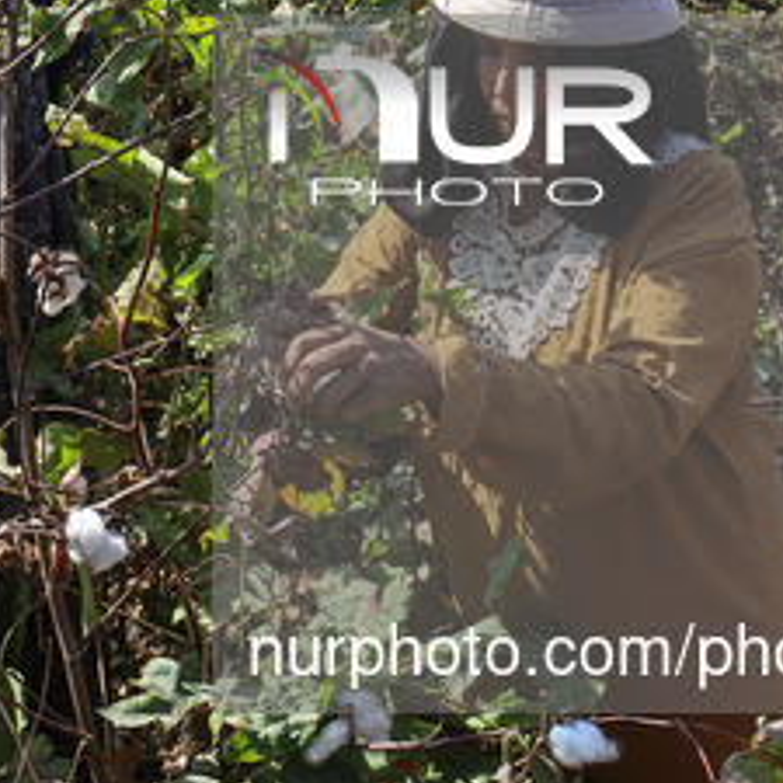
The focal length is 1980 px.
From where the picture was taken, the farmer is about 2.07 m away.
From where the picture was taken, the tan long-sleeved shirt is about 2.07 m away.
From where the picture was taken, pixel x=266, y=513 is about 2.14 m away.
From where the picture was taken, pixel x=269, y=649 is about 2.12 m away.
From where the picture was taken, pixel x=339, y=635 is about 2.05 m away.
From where the picture was taken, pixel x=742, y=457 is about 2.25 m away.
The vector from the farmer at x=589, y=374 to the tan long-sleeved shirt at x=614, y=443 has a length of 0.08 m.
